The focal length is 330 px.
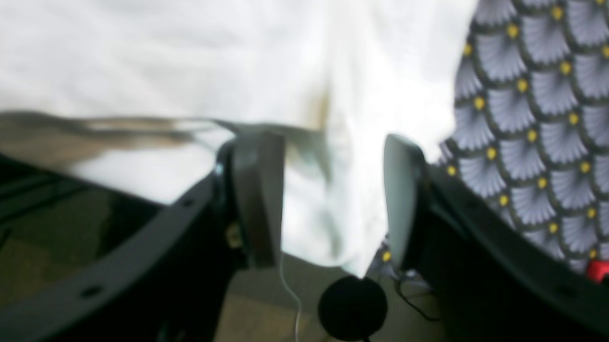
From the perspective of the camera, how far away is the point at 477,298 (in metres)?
0.068

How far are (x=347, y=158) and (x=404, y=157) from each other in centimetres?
5.7

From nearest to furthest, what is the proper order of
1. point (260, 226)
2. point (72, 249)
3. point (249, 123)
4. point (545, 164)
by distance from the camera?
point (260, 226) < point (249, 123) < point (545, 164) < point (72, 249)

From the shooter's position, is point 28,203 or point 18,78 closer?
point 18,78

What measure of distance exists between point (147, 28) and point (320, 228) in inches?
4.57

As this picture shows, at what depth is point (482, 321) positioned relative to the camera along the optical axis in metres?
0.066

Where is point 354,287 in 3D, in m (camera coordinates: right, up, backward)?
(0.155, -0.356, -0.975)

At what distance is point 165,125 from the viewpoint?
14.9cm

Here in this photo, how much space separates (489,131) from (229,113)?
5.45 inches

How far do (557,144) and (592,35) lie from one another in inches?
2.42

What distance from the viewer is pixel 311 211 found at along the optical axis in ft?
0.523

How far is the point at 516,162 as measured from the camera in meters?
0.178

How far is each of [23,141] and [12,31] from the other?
0.149 ft

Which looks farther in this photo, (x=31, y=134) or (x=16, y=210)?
(x=16, y=210)

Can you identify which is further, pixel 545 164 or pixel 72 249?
pixel 72 249

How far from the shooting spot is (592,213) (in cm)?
18.7

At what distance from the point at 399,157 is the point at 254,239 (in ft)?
0.164

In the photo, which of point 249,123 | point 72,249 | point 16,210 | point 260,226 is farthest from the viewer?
point 72,249

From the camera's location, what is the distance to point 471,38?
0.165 meters

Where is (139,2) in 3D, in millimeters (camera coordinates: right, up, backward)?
(-69, 71, -146)

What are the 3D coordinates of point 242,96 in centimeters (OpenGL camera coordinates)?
(-2.5, 3.1, -14.0)

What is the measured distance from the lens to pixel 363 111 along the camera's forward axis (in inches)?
6.36

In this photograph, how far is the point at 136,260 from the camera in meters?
0.066
